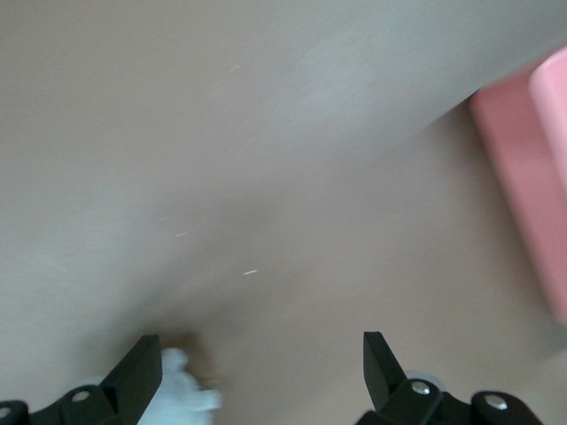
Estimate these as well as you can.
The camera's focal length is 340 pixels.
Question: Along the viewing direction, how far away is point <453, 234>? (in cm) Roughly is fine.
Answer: 38 centimetres.

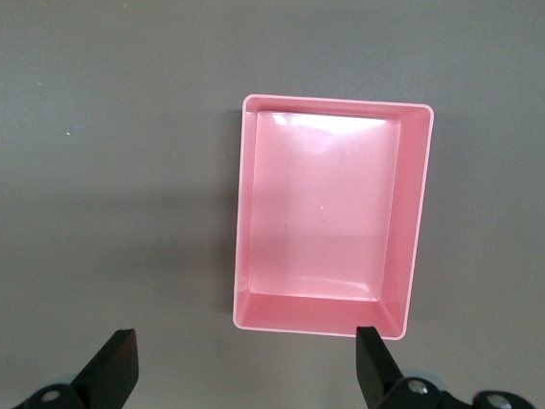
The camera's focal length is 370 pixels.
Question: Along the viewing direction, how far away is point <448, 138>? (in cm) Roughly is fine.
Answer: 56 centimetres.

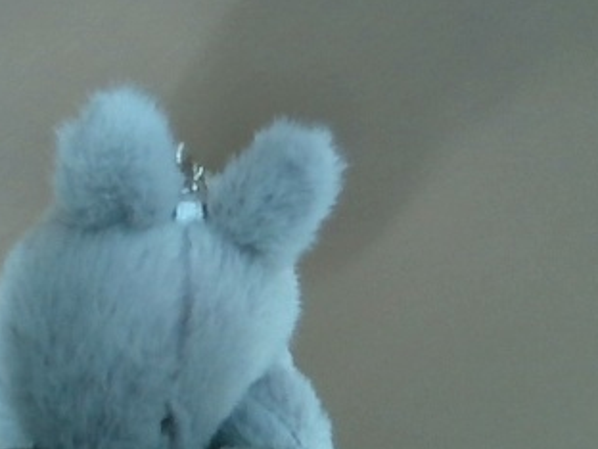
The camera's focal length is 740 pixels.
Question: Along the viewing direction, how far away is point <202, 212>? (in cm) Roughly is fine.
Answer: 14 centimetres.

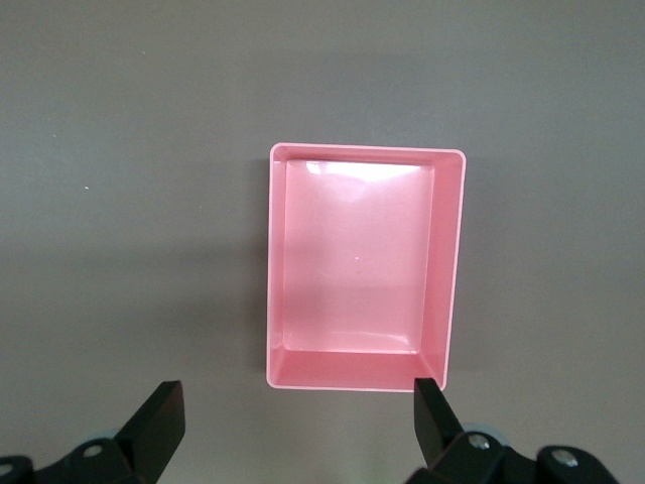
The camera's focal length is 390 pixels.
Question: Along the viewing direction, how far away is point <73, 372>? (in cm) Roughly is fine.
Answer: 62 centimetres.

